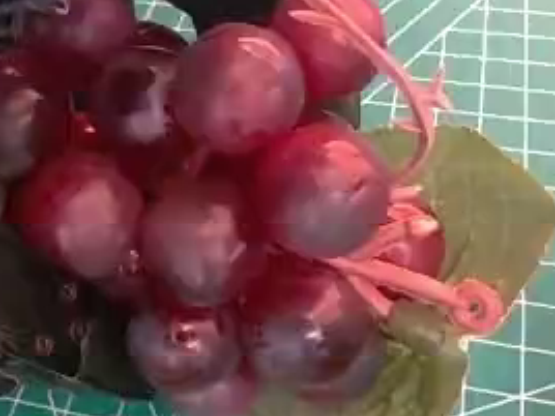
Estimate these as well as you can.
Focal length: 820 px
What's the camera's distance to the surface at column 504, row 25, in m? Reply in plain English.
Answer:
The surface at column 504, row 25 lies at roughly 0.208 m from the camera.
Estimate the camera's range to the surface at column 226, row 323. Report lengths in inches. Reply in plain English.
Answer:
Along the camera's viewing axis, the surface at column 226, row 323 is 4.2 in out.
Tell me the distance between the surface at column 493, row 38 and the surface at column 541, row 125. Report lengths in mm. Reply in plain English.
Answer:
A string stretched from the surface at column 493, row 38 to the surface at column 541, row 125 would measure 31 mm.
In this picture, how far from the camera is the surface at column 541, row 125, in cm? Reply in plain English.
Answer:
Seen from the camera, the surface at column 541, row 125 lies at a depth of 18.5 cm.
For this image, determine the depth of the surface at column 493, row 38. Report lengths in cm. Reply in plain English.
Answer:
The surface at column 493, row 38 sits 20.5 cm from the camera.
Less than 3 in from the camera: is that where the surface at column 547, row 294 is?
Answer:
No
